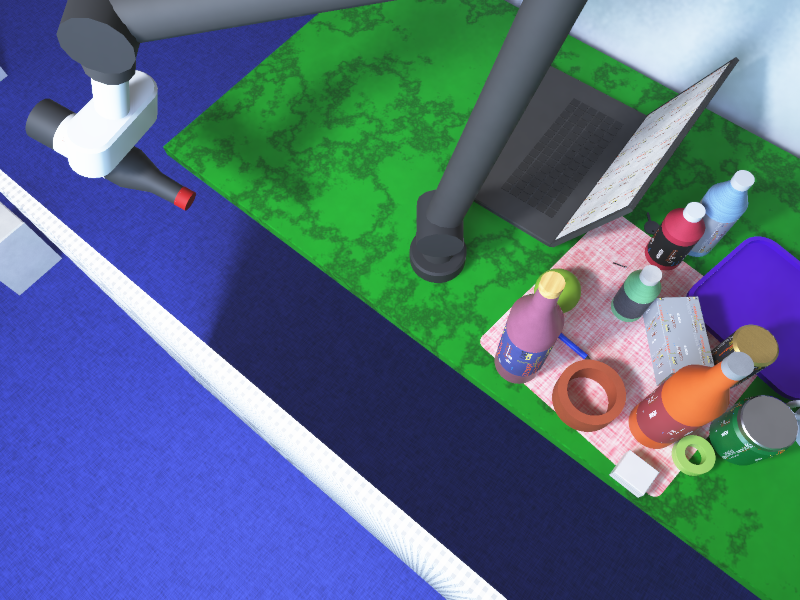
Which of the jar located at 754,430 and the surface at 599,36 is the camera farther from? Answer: the surface at 599,36
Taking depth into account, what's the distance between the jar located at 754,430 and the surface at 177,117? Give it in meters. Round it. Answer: 2.2 m
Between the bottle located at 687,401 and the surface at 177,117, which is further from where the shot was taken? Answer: the surface at 177,117
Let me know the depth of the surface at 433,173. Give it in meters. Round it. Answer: 1.2 m
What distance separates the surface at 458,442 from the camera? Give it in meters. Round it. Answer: 1.9 m
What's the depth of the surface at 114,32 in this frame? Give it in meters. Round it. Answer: 0.6 m
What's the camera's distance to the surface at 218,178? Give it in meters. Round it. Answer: 1.2 m
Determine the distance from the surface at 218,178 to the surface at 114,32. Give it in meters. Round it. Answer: 0.6 m
